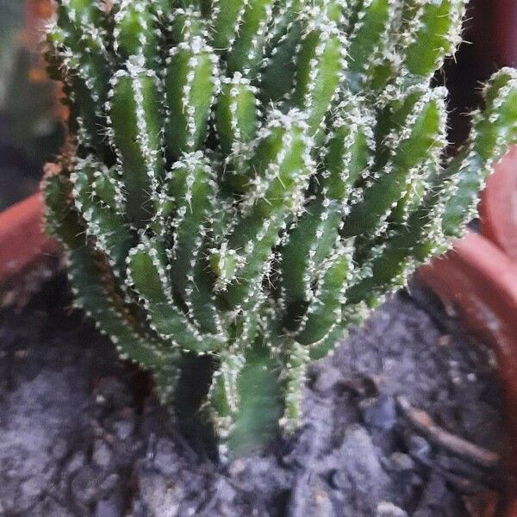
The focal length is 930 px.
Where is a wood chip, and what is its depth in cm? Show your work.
Location: (446, 436)
Edges: (396, 401), (495, 465)
Size in pixels = √((495 - 396)² + (465 - 401)²) = 118 px
Real size ≈ 3.2 cm
Depth = focal length × real size / size in pixels = 930 × 3.2 / 118 = 25.2 cm
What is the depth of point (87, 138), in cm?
20.7
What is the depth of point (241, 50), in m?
0.195
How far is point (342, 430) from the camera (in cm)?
25.6
